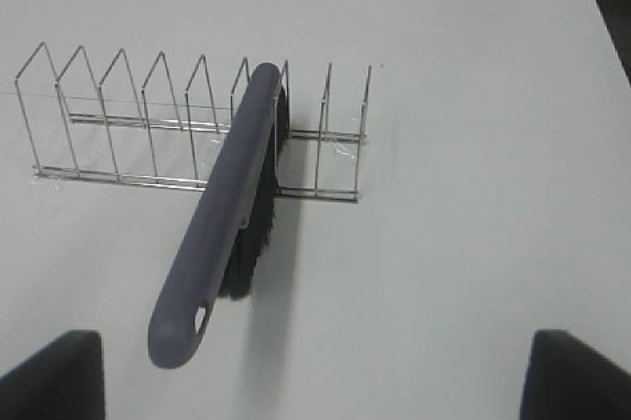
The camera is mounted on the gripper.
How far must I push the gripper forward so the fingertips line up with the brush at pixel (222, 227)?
Something like 0.283m.
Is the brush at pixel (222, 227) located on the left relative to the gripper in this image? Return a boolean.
True
